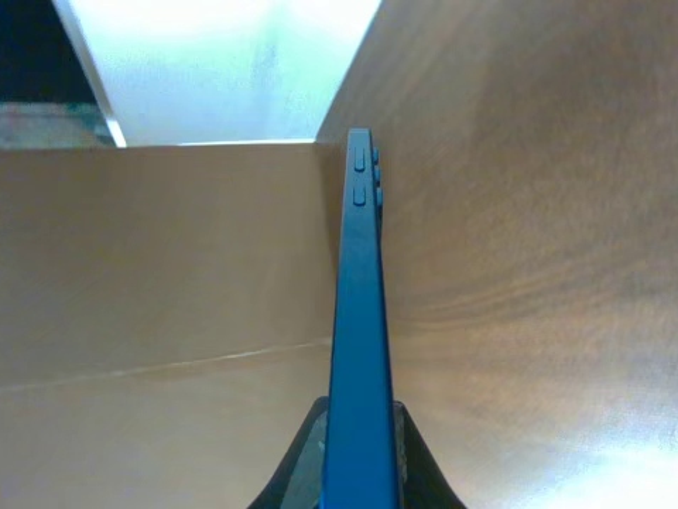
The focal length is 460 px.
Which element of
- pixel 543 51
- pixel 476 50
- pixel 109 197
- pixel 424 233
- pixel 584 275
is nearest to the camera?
pixel 584 275

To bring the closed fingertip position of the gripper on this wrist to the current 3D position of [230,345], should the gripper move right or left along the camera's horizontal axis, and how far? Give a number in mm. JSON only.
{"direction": "left", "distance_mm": 197}

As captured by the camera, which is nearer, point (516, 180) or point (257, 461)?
point (516, 180)

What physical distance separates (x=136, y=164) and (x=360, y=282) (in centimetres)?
88.8

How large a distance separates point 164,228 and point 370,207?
81.4 cm

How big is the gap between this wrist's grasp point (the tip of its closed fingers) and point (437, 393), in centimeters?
47.5

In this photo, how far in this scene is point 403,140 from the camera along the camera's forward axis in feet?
1.88

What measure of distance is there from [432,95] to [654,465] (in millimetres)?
386

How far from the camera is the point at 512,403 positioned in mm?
396

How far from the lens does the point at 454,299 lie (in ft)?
1.58

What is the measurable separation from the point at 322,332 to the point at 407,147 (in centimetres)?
43.3

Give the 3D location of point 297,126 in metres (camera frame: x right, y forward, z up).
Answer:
(-0.078, 0.894, 0.247)

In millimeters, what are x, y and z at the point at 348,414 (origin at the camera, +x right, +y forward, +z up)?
(2, 72, -25)

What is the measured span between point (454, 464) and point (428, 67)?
0.44 m

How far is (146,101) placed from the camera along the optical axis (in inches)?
29.95

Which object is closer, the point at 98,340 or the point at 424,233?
the point at 424,233

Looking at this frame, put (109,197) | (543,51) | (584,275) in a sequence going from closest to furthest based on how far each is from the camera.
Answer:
1. (584,275)
2. (543,51)
3. (109,197)

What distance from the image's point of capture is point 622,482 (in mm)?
287

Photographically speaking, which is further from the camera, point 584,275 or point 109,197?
point 109,197

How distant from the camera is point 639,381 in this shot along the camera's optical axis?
26.9 centimetres

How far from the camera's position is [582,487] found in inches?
12.63

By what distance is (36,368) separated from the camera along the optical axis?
30.31 inches

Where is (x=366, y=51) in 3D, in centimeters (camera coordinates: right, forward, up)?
(4.2, 66.9, 29.7)

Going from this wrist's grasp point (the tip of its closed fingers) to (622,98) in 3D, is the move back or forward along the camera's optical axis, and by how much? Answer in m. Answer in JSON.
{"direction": "forward", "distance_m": 0.171}

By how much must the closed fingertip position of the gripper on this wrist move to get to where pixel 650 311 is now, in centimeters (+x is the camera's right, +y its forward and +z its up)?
(17.8, 16.4, 0.1)

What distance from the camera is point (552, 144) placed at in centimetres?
32.5

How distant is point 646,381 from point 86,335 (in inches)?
31.82
